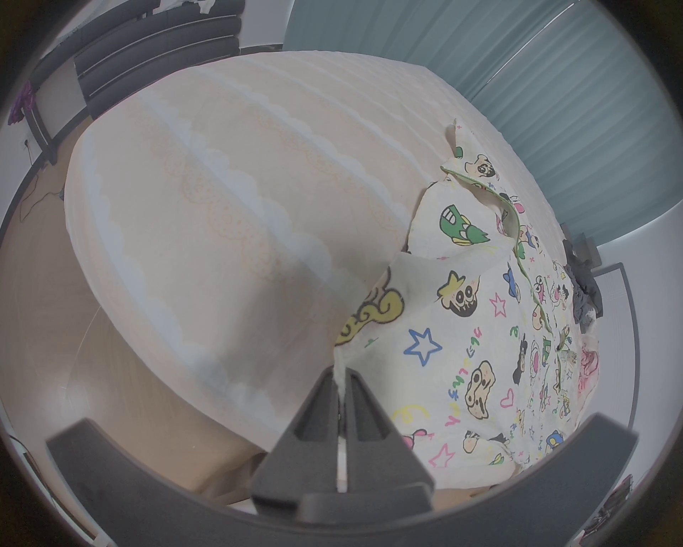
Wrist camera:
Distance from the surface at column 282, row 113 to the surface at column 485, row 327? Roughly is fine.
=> 25 centimetres
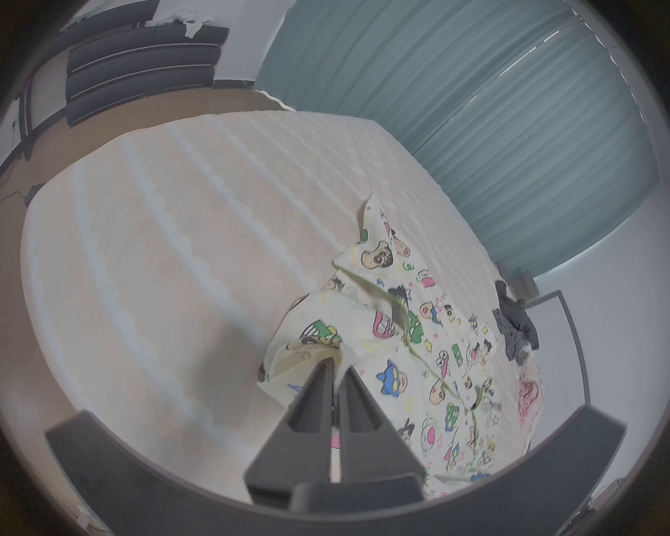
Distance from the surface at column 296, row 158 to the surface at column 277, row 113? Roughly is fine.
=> 20 centimetres
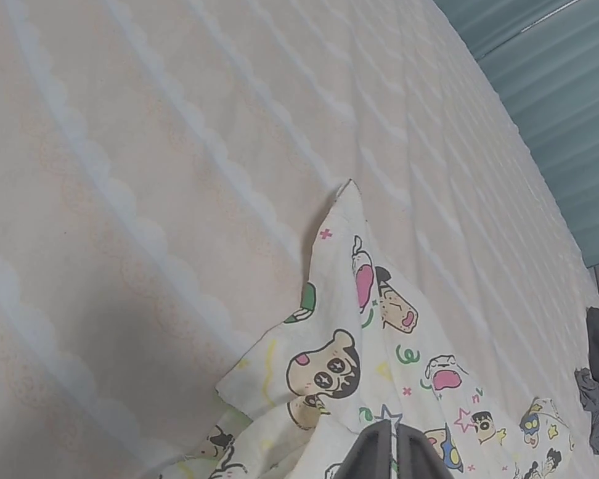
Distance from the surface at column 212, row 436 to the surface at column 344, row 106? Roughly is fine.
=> 32 centimetres
